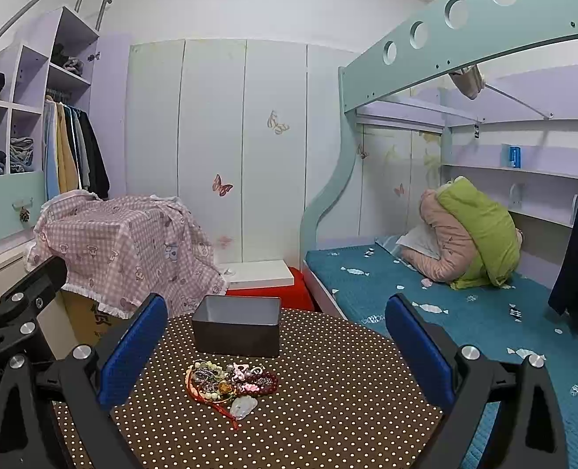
* **the spot at pixel column 360, row 433–the spot at pixel column 322, row 162 distance (cm):** 160
* **measured depth of the spot at pixel column 322, row 162 (cm):** 169
* **more remote of the spot at pixel column 360, row 433 and the spot at pixel column 378, row 135:** spot at pixel column 378, row 135
* **dist the spot at pixel column 428, row 45 to the spot at pixel column 354, row 254 (cm):** 130
* **viewer distance to the spot at pixel column 128, row 172 (cm):** 145
* **est. distance the spot at pixel column 488, row 135 to the spot at pixel column 128, row 172 (cm):** 239
